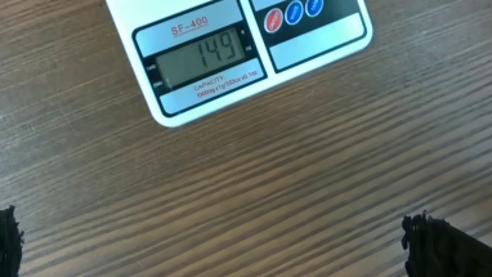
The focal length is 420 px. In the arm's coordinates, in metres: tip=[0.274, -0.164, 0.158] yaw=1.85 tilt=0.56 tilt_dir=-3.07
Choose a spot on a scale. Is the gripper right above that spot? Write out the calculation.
Scale: at (236, 49)
Where the gripper would land: (186, 167)
Error right in the image ≈ 0.028 m
Error up in the image ≈ 0.073 m
Image right, in the arm's axes = (cos(yaw), sin(yaw)) = (cos(1.85), sin(1.85)) = (-0.276, 0.961)
Image up, in the arm's axes = (-sin(yaw), cos(yaw)) = (-0.961, -0.276)
Move = error right * image right + error up * image up = 0.028 * (-0.276, 0.961) + 0.073 * (-0.961, -0.276) = (-0.078, 0.007) m
Goal = tip + move = (0.274, -0.164) + (-0.078, 0.007) = (0.196, -0.157) m
Length of the move = sqrt((-0.078)^2 + 0.007^2) = 0.078 m
Lined up (within 0.02 m)? 0.078 >= 0.02, so no
